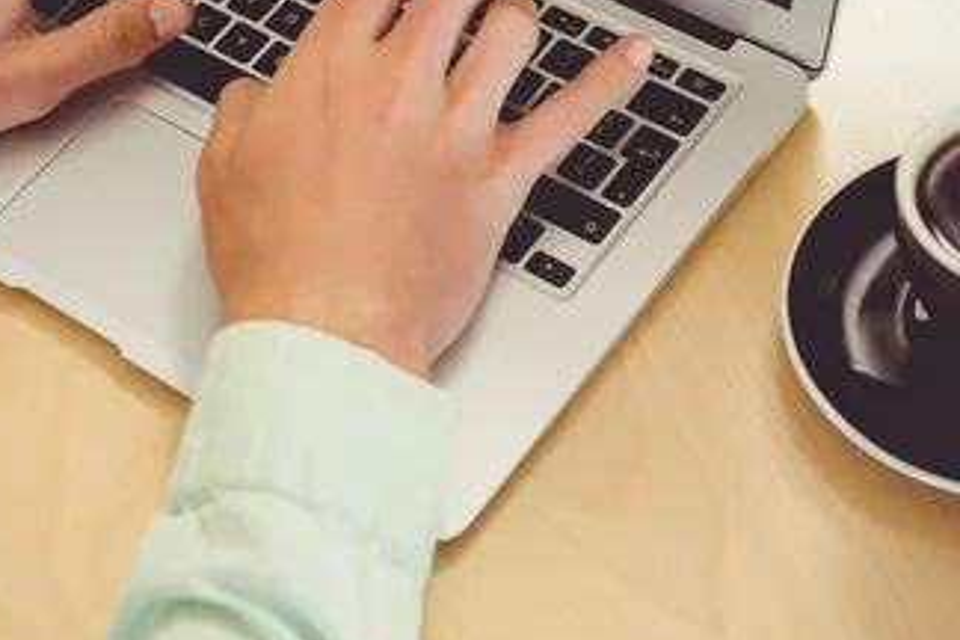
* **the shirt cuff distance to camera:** 880 millimeters.
